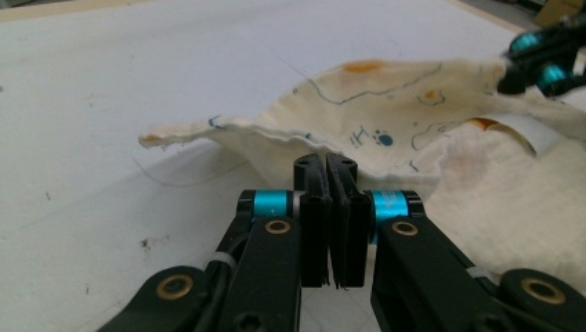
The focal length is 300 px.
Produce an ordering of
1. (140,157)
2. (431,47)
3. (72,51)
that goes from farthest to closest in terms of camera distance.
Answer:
(431,47), (72,51), (140,157)

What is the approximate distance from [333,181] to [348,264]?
2.4 centimetres

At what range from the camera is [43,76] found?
204 millimetres

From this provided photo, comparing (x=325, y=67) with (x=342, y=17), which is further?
(x=342, y=17)

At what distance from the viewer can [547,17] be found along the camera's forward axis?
230.2cm

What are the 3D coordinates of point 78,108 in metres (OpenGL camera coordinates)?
(-0.135, 0.036, -0.188)

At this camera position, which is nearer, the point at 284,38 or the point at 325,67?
the point at 325,67

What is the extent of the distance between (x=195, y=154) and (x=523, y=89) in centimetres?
22.9

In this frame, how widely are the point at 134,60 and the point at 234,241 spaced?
215mm

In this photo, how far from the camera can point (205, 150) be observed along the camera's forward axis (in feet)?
0.59

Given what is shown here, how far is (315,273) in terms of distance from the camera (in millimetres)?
81

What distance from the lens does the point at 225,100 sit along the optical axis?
0.704 feet

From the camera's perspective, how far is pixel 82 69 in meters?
0.21

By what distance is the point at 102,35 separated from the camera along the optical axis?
0.814ft

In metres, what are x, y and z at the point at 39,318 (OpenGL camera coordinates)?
(-0.096, -0.058, -0.113)

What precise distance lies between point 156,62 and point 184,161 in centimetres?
10.7

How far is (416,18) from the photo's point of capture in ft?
1.24
